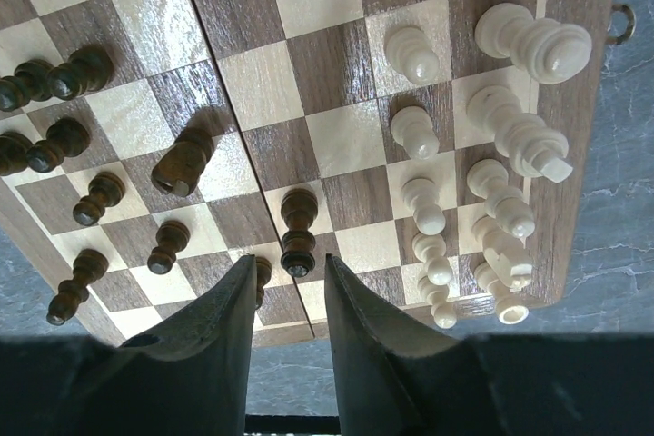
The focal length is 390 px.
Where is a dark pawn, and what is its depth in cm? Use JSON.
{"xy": [89, 265], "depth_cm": 20.6}
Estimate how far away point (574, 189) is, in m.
0.179
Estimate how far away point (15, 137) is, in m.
0.172
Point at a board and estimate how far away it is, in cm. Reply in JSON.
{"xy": [266, 72], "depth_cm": 15.3}
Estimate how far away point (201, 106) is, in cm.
16.2
